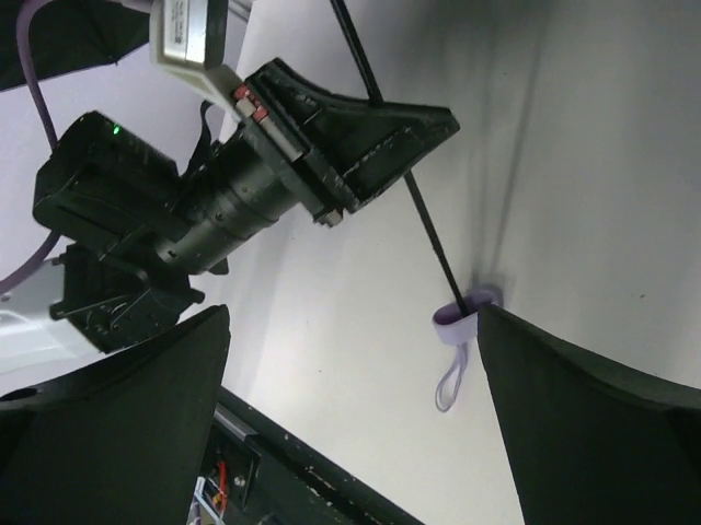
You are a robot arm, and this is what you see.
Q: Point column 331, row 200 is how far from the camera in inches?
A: Approx. 11 inches.
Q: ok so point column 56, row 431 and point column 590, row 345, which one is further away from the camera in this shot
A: Point column 590, row 345.
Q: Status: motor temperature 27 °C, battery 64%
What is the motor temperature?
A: 27 °C
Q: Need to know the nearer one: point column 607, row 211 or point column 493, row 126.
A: Point column 607, row 211.
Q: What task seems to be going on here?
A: Possibly putting a black rod into a purple band
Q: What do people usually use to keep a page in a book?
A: A bookmark
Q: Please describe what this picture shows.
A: A robot arm with a black gripper is next to a thin black rod whose end meets a small purple looped item on a white surface, with two dark gripper fingers in the foreground.
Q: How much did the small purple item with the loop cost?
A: I can't tell its price from the photo.
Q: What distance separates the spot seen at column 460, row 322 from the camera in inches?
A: Approx. 14 inches.
